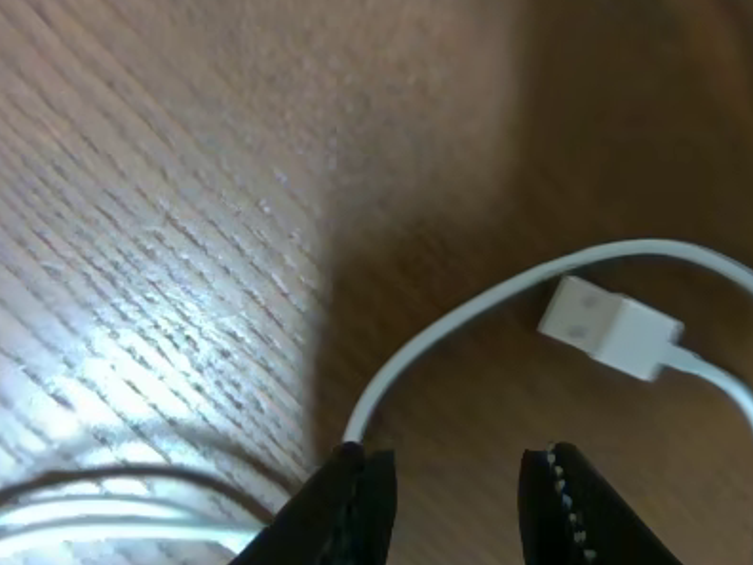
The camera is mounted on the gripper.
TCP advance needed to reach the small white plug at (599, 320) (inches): 1.3
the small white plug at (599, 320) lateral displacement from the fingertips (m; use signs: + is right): 0.029
